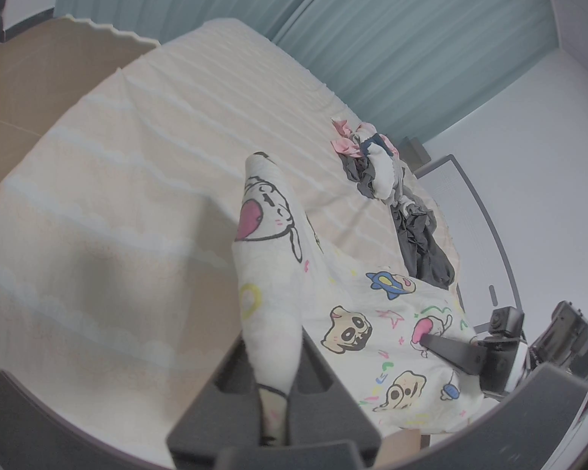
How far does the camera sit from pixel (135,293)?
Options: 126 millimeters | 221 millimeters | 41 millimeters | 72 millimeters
126 millimeters
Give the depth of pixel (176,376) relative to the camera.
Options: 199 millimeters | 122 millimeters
122 millimeters
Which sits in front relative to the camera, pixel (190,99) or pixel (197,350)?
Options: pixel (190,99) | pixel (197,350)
pixel (197,350)
